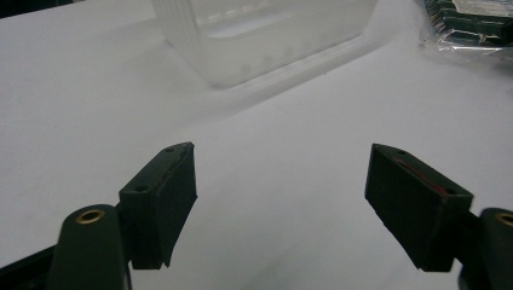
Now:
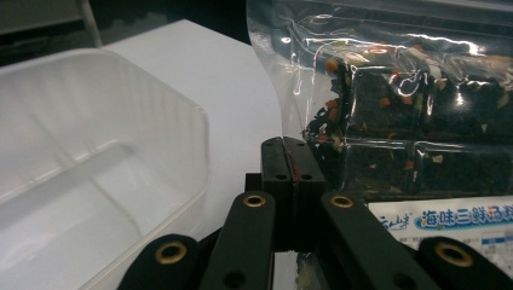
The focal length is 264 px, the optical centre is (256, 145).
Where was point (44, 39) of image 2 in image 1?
out of view
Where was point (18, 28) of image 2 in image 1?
out of view
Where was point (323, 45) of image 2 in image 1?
out of view
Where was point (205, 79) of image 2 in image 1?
out of view
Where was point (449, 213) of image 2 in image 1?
out of view
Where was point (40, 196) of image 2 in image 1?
[258, 14]
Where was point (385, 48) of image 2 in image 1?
out of view
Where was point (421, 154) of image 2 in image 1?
out of view
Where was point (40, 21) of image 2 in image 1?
out of view
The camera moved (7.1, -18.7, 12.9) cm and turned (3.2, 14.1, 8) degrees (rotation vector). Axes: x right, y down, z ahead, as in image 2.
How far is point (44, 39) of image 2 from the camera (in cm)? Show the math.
Match in image 1: out of view, so can't triangulate
Depth by eye ≈ 154.1 cm
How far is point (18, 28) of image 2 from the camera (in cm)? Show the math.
Match in image 1: out of view, so can't triangulate
Depth by eye ≈ 123.6 cm
